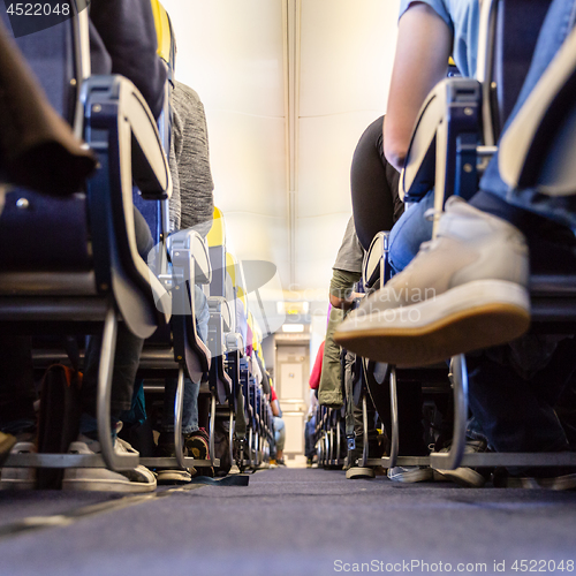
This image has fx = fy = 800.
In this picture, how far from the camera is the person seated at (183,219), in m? I'd say 2.133 meters.
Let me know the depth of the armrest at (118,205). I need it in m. Approximately 1.214 meters.
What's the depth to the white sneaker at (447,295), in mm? Its depth is about 1075 millimeters.
